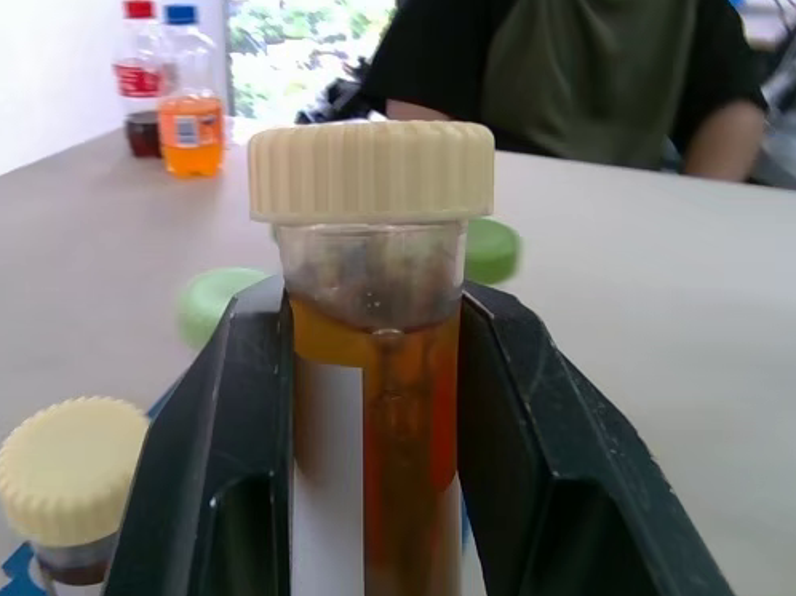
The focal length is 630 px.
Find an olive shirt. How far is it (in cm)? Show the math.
Position in the image: (603, 24)
Edges: (399, 2), (750, 50)
Size in pixels = sqrt((750 - 399)^2 + (50 - 2)^2) = 354 px
Real size: about 50.6 cm
Distance = focal length * real size / size in pixels = 630 * 50.6 / 354 = 90.1 cm
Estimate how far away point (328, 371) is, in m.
0.080
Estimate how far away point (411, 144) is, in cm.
7.1
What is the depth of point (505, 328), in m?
0.078
